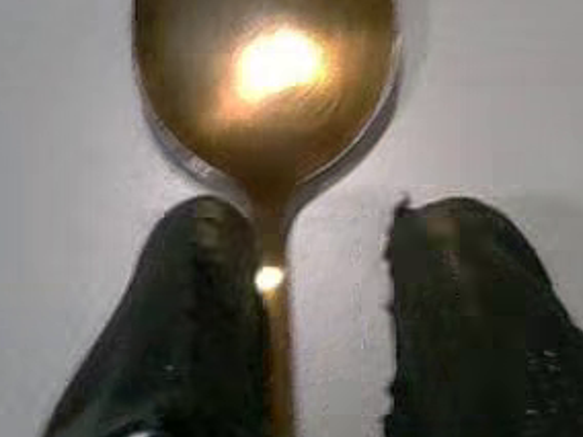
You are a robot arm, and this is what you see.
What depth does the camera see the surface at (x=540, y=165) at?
114 millimeters
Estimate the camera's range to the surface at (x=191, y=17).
113 millimeters
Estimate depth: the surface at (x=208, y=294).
78 millimeters
